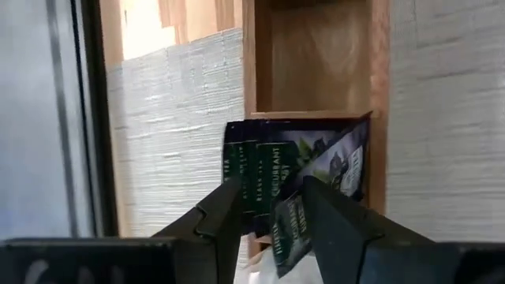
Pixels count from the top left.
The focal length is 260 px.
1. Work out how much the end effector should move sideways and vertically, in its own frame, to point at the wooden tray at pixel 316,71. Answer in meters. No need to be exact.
right: 0.03 meters, then up: 0.04 meters
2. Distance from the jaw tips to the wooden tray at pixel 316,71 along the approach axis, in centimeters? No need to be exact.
9 centimeters
